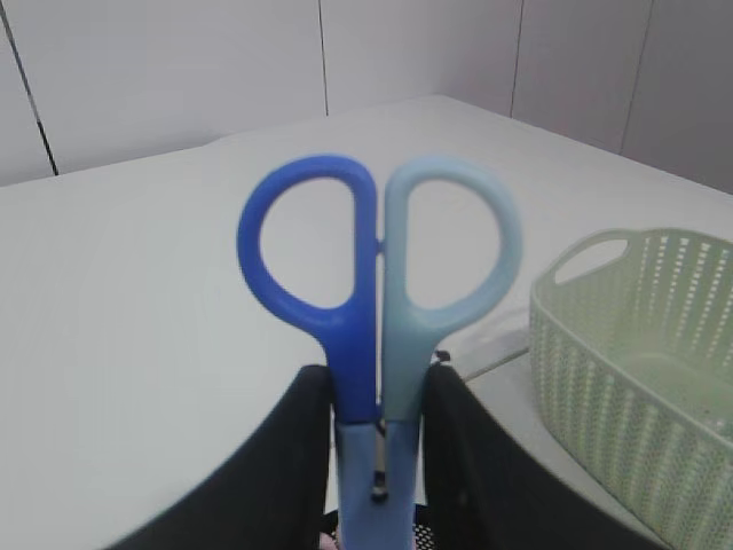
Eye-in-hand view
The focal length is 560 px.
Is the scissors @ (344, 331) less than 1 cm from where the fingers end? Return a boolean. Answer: false
